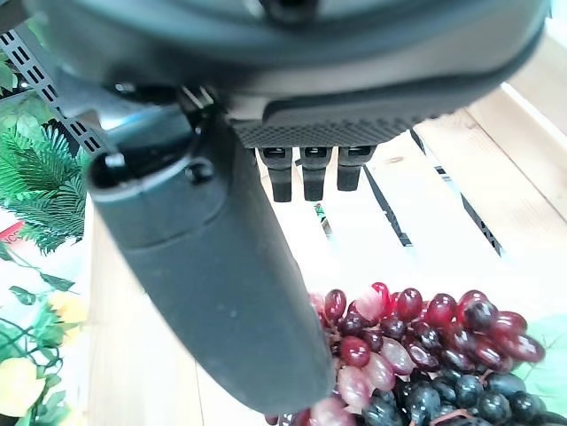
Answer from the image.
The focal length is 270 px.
Estimate how far from the lens point (490, 124) is.
Answer:
237 mm
How much distance separates the camera from point (315, 135)?
Answer:
75 mm
200 mm — is point (269, 393) closer than that to the camera? (yes/no)
Answer:
yes
